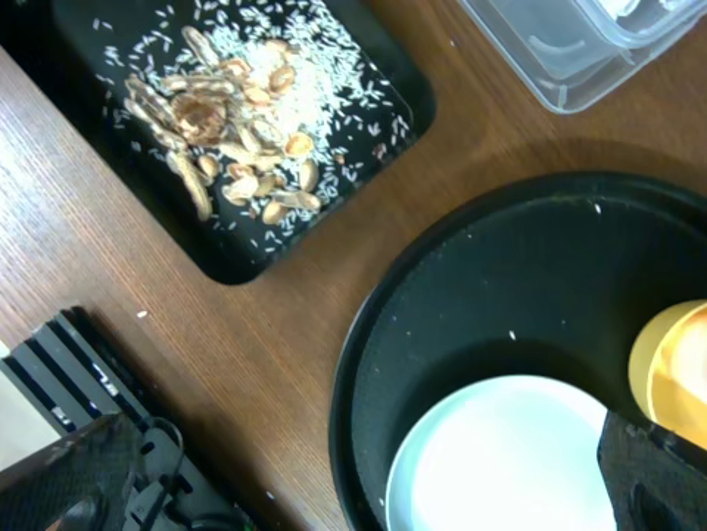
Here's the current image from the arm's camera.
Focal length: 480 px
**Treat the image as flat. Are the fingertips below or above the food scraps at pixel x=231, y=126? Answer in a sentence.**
The fingertips appear below the food scraps at pixel x=231, y=126 in the image.

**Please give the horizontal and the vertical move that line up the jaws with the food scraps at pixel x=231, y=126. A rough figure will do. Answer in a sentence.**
For the TCP to aim directly at the food scraps at pixel x=231, y=126, the required in-plane correction is 10cm to the left and 1cm up.

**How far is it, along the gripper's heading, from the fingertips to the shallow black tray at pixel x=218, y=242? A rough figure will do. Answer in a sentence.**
The along-axis distance from the fingertips to the shallow black tray at pixel x=218, y=242 works out to 24cm.

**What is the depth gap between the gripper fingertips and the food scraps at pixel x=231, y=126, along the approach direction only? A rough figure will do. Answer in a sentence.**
Looking down the gripper's axis, the fingertips are behind the food scraps at pixel x=231, y=126 by 27cm.

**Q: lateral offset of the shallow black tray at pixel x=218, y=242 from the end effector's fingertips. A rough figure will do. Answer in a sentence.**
Laterally, the shallow black tray at pixel x=218, y=242 lies away from the gripper tips by 11cm to the left.

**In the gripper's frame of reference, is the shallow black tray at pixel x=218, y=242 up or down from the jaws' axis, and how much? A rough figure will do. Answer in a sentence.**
The TCP, moving up or down in the gripper frame to center on the shallow black tray at pixel x=218, y=242, needs to go 6cm down.

